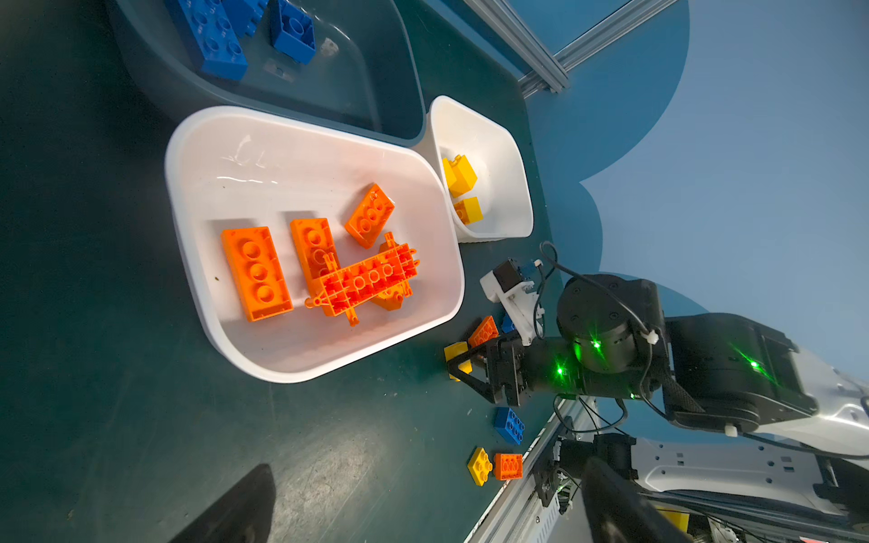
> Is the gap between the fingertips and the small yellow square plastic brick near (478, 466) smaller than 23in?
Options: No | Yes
Yes
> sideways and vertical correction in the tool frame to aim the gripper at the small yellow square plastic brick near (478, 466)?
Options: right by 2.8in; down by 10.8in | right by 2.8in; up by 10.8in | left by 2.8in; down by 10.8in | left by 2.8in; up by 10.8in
right by 2.8in; down by 10.8in
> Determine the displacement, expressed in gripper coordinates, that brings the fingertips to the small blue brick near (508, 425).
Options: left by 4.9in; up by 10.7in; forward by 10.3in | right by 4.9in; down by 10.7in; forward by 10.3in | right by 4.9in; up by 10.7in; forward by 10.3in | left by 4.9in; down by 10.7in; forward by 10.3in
right by 4.9in; down by 10.7in; forward by 10.3in
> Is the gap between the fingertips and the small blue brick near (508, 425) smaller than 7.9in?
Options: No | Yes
No
